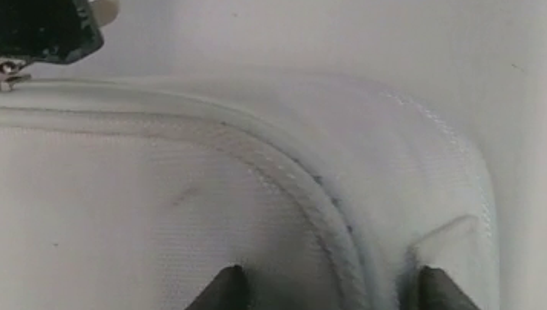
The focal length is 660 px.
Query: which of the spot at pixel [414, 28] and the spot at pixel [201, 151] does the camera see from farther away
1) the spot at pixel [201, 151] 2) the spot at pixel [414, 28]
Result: 2
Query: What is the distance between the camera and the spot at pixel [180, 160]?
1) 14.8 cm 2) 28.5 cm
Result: 1
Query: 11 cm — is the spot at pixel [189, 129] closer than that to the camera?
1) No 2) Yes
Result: 1
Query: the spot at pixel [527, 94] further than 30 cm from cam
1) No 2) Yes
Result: 1
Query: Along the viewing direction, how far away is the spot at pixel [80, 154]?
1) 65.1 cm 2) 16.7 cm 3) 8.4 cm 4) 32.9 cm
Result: 2
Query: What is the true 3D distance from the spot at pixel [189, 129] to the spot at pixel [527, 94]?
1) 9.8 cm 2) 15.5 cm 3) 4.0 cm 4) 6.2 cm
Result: 1
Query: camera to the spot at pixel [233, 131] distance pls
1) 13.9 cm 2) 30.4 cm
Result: 1
